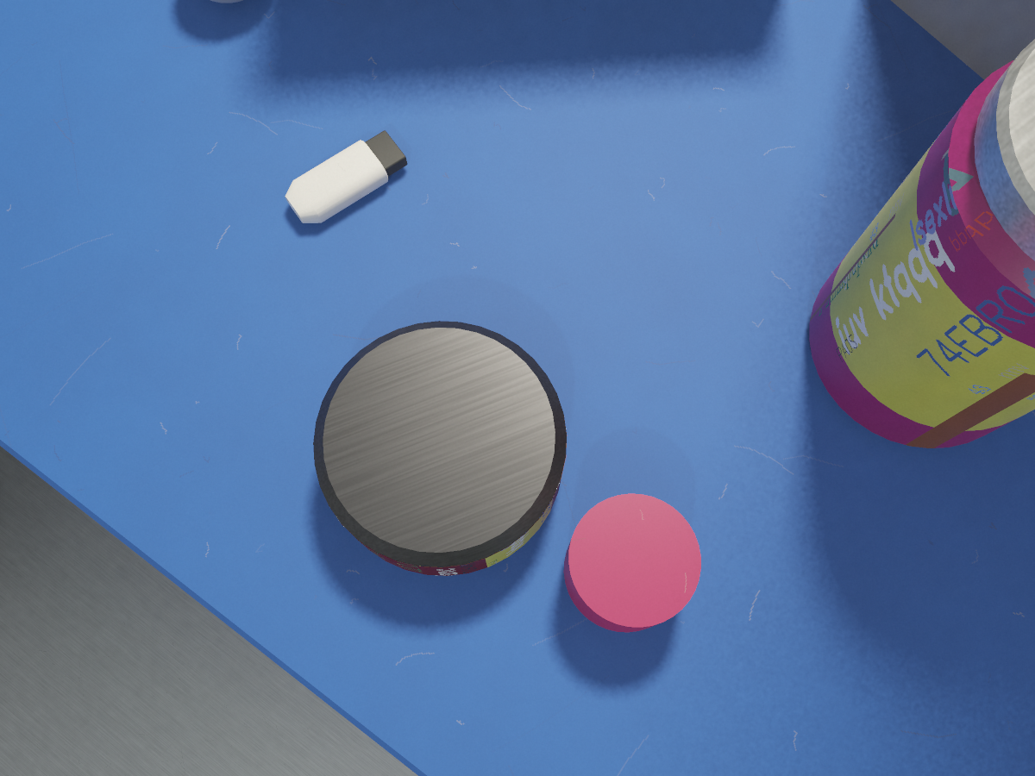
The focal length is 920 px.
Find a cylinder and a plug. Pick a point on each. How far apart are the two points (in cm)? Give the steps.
Cylinder: at (631, 563), depth: about 29.5 cm
Plug: at (344, 178), depth: about 36.1 cm
Offset across the image: about 17.3 cm
Depth offset = 36.1 - 29.5 = 6.6 cm
Straight-line distance = sqrt(offset across the image^2 + depth offset^2) = sqrt(17.3^2 + 6.6^2) = 18.5 cm
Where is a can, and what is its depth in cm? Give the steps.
Location: (441, 447)
Opposite edges: (353, 357), (531, 536)
Size in pixels = sqrt((531 - 353)^2 + (536 - 357)^2) = 252 px
Real size: about 8.5 cm
Depth = focal length * real size / size in pixels = 920 * 8.5 / 252 = 31.0 cm
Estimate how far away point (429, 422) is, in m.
0.307
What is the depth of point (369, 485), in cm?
30.0
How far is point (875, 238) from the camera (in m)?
0.285
